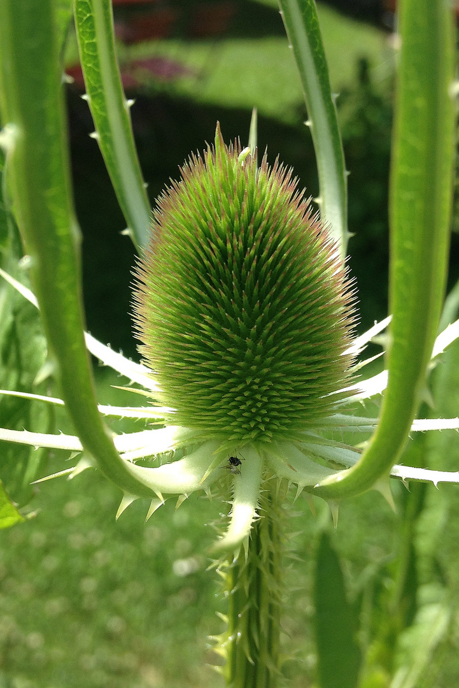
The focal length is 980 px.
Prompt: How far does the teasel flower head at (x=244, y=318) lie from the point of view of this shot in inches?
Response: I'd estimate 7.2 inches.

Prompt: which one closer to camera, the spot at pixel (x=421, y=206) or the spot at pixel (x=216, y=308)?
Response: Looks like the spot at pixel (x=421, y=206).

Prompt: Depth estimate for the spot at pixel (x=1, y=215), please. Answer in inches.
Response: Its depth is about 7.0 inches.

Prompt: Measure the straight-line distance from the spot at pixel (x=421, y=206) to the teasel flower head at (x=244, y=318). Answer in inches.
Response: Looks like 1.7 inches.

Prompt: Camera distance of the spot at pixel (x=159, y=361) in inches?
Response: It's about 7.3 inches away.

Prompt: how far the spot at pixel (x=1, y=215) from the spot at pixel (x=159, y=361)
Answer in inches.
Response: I get 1.5 inches.

